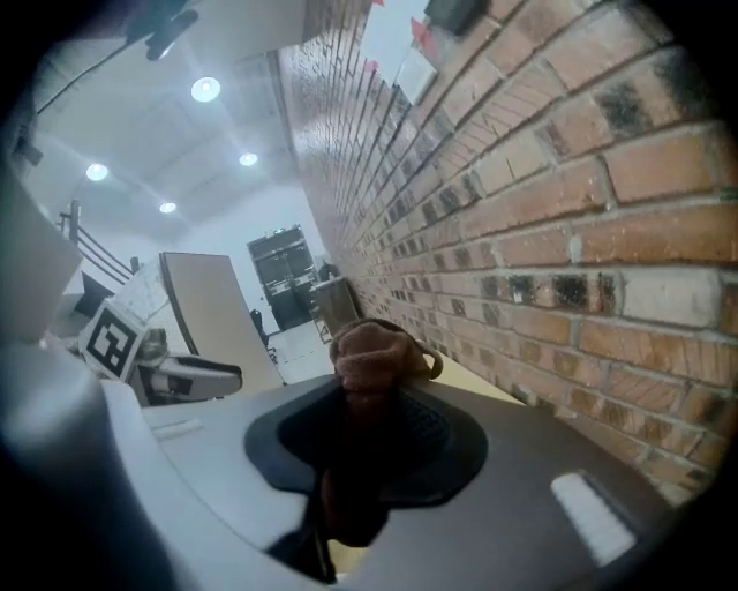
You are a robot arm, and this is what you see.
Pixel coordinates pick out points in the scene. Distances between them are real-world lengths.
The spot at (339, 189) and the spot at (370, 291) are 0.75 meters apart.
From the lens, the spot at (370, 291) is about 1.33 meters away.
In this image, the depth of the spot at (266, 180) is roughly 4.37 meters.
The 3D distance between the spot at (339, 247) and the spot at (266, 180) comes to 4.64 meters.
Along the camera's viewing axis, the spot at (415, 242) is 0.49 meters out.
